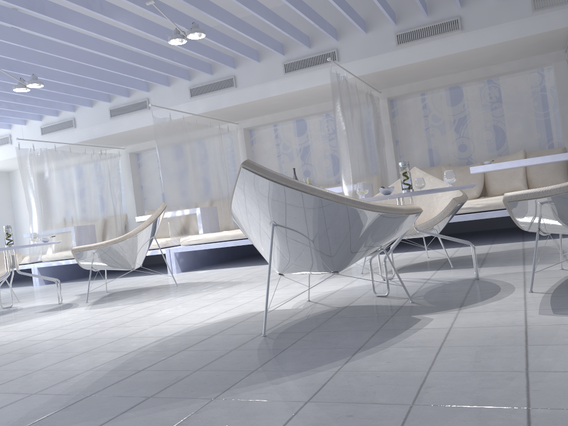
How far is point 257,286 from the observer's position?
3.94m

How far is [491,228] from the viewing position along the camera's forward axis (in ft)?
21.3

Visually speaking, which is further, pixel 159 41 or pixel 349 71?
pixel 159 41

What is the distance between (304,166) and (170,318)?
16.2 feet

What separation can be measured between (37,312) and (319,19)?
3959 mm

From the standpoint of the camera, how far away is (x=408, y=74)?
632 cm

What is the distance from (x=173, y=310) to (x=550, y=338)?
7.37 ft

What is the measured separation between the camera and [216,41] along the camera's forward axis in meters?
5.68

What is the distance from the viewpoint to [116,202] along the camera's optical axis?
856cm

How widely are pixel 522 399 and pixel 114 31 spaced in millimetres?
5132

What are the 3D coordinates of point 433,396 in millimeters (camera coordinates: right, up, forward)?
(373, -457, 1304)

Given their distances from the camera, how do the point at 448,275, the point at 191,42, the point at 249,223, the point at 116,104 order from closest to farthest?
the point at 249,223, the point at 448,275, the point at 191,42, the point at 116,104

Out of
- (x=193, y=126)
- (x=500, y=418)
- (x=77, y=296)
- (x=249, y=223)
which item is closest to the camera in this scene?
(x=500, y=418)

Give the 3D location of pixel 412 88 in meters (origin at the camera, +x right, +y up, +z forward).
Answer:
(1.68, 1.63, 6.80)

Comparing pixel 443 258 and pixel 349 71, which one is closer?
pixel 443 258

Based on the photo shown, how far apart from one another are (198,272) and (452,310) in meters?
4.01

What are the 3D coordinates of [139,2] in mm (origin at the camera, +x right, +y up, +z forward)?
(-1250, 1821, 4534)

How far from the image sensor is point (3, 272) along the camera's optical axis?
5020 millimetres

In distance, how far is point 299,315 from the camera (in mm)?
2591

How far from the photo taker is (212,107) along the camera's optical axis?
6.91 m

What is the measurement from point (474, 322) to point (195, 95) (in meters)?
5.71

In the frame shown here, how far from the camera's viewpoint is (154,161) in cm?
882

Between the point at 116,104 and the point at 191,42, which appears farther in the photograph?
the point at 116,104
